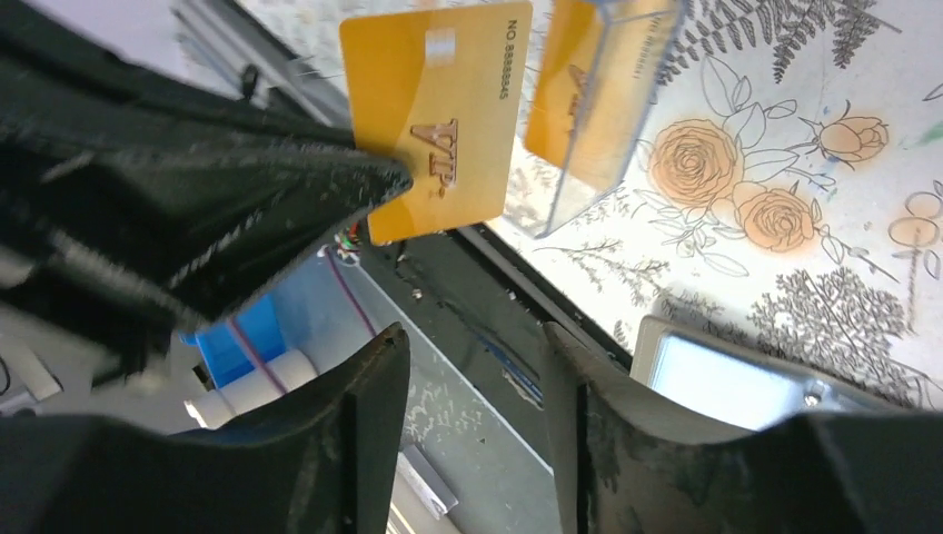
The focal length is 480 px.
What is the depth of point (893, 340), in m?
0.18
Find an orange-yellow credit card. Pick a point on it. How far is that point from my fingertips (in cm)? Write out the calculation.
Where the fingertips would meet: pixel (473, 332), depth ≈ 14.9 cm
Orange-yellow credit card: pixel (434, 61), depth ≈ 13.2 cm
Ahead = object depth − fingertip depth = 13.2 − 14.9 = -1.7 cm
Right of the fingertips ≈ -1.1 cm
Down from the fingertips ≈ -7.7 cm
Distance = √(ahead² + right² + down²) = √((-1.7)² + (-1.1)² + (-7.7)²) = 8.0 cm
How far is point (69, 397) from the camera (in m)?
0.71
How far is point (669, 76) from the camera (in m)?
0.20
